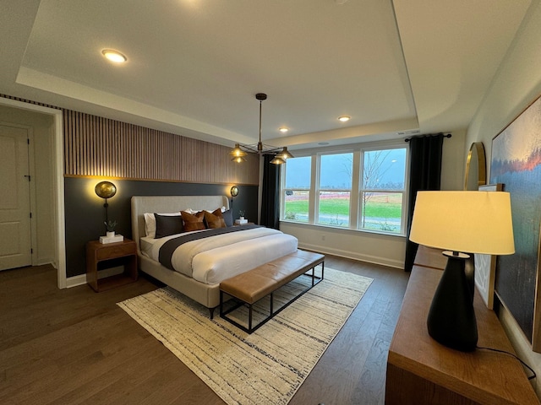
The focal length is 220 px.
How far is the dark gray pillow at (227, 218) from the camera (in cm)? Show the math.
Opposite edges: (226, 210), (229, 226)
Actual size ≈ 34.7 cm
Apparent size = √((229 - 226)² + (226 - 210)²) = 16 px
Depth = focal length × actual size / apparent size = 220 × 34.7 / 16 = 477.1 cm
